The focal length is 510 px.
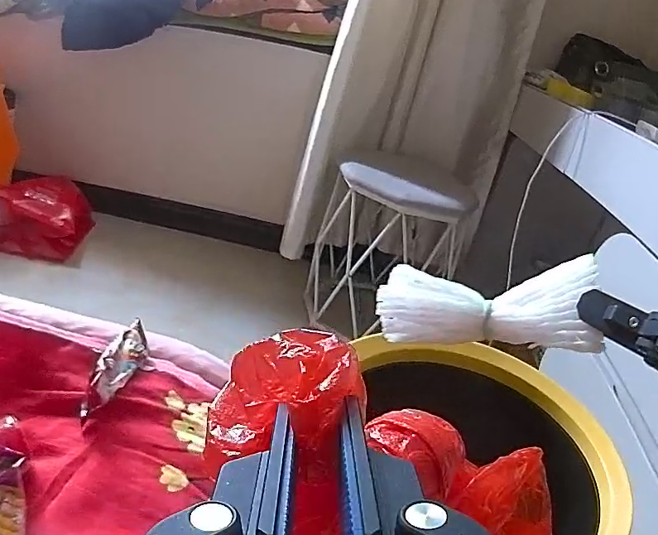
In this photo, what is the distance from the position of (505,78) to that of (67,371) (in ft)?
4.325

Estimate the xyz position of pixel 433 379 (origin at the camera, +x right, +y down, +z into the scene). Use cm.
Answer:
(9.7, 10.3, 45.8)

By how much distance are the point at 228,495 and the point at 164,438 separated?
0.245 metres

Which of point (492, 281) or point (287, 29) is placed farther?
point (492, 281)

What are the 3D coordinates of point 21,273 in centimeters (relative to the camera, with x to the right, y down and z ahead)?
(-84.7, 0.6, 122.5)

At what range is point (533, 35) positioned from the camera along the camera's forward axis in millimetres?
1220

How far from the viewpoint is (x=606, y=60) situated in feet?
3.762

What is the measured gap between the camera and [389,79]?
128.2 centimetres

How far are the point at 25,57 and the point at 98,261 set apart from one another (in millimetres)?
743

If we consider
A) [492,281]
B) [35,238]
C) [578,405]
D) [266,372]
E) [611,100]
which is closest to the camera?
[266,372]

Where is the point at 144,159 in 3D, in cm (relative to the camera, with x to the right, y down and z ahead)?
(-58.4, -35.1, 153.0)

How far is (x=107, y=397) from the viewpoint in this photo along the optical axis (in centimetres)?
30.9

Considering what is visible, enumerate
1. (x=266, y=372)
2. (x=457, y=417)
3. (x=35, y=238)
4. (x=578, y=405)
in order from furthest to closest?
(x=35, y=238), (x=457, y=417), (x=578, y=405), (x=266, y=372)

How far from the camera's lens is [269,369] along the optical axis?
0.137 metres

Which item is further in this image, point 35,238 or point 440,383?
point 35,238

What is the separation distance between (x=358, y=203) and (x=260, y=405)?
110.3cm

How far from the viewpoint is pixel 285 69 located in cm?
138.3

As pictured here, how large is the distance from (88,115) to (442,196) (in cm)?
111.5

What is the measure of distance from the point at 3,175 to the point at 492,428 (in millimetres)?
1528

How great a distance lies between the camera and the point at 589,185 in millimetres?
876

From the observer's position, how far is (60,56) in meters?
1.351

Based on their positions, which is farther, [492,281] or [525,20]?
[492,281]

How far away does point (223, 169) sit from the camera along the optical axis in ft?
5.069
